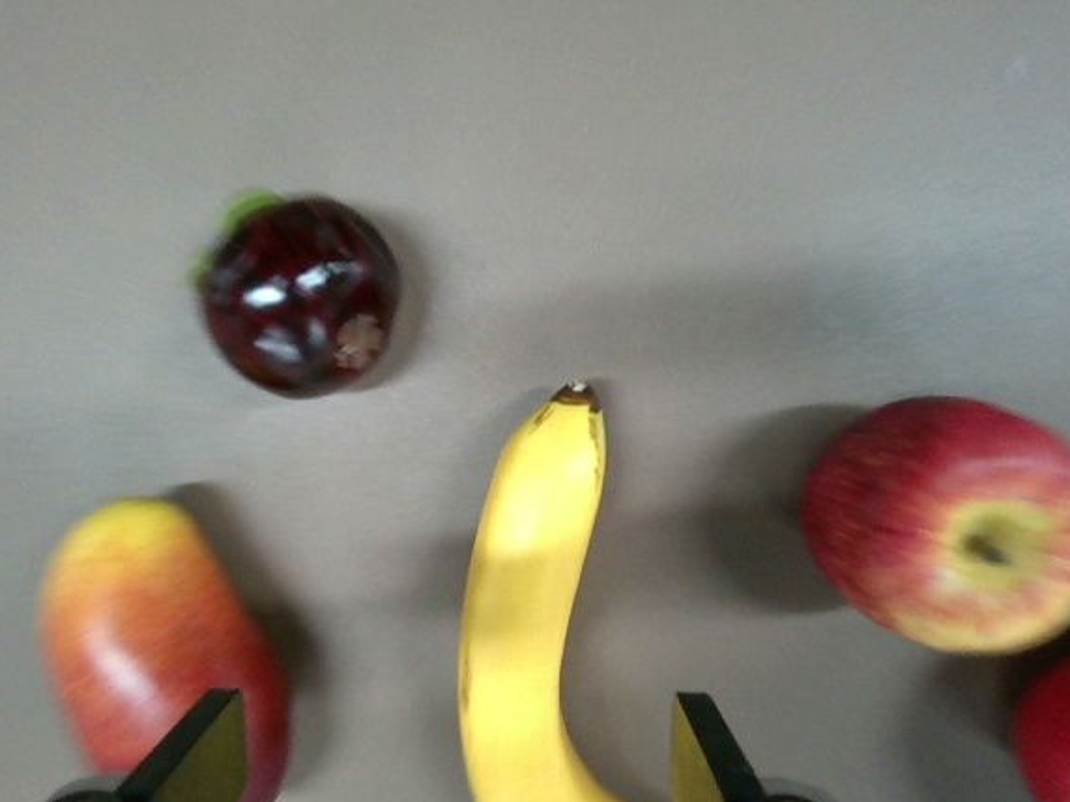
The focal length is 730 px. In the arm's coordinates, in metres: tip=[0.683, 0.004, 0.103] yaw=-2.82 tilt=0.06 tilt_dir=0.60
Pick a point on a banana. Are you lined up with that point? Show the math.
Banana: at (526, 636)
Going straight down, the gripper lands at: (483, 632)
Error right in the picture ≈ 0.013 m
Error up in the picture ≈ -0.001 m
Picture right, in the arm's axes = (cos(yaw), sin(yaw)) = (cos(-2.82), sin(-2.82)) = (-0.949, -0.316)
Picture up, in the arm's axes = (-sin(yaw), cos(yaw)) = (0.316, -0.949)
Move = error right · picture right + error up · picture up = 0.013 · (-0.949, -0.316) + (-0.001) · (0.316, -0.949) = (-0.013, -0.003) m
New position = tip + move = (0.683, 0.004) + (-0.013, -0.003) = (0.670, 0.001) m
Length of the move = √((-0.013)² + (-0.003)²) = 0.013 m
Lined up (within 0.02 m)? 0.013 < 0.02, so yes
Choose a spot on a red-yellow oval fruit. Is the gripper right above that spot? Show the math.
Red-yellow oval fruit: at (154, 645)
Going straight down, the gripper lands at: (483, 632)
Error right in the picture ≈ -0.100 m
Error up in the picture ≈ 0.000 m
Picture right, in the arm's axes = (cos(yaw), sin(yaw)) = (cos(-2.82), sin(-2.82)) = (-0.949, -0.316)
Picture up, in the arm's axes = (-sin(yaw), cos(yaw)) = (0.316, -0.949)
Move = error right · picture right + error up · picture up = -0.100 · (-0.949, -0.316) + 0.000 · (0.316, -0.949) = (0.095, 0.032) m
New position = tip + move = (0.683, 0.004) + (0.095, 0.032) = (0.778, 0.036) m
Length of the move = √(0.095² + 0.032²) = 0.100 m
Lined up (within 0.02 m)? 0.100 ≥ 0.02, so no
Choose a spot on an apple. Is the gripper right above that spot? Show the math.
Apple: at (954, 524)
Going straight down, the gripper lands at: (483, 632)
Error right in the picture ≈ 0.127 m
Error up in the picture ≈ 0.039 m
Picture right, in the arm's axes = (cos(yaw), sin(yaw)) = (cos(-2.82), sin(-2.82)) = (-0.949, -0.316)
Picture up, in the arm's axes = (-sin(yaw), cos(yaw)) = (0.316, -0.949)
Move = error right · picture right + error up · picture up = 0.127 · (-0.949, -0.316) + 0.039 · (0.316, -0.949) = (-0.108, -0.077) m
New position = tip + move = (0.683, 0.004) + (-0.108, -0.077) = (0.575, -0.073) m
Length of the move = √((-0.108)² + (-0.077)²) = 0.133 m
Lined up (within 0.02 m)? 0.133 ≥ 0.02, so no
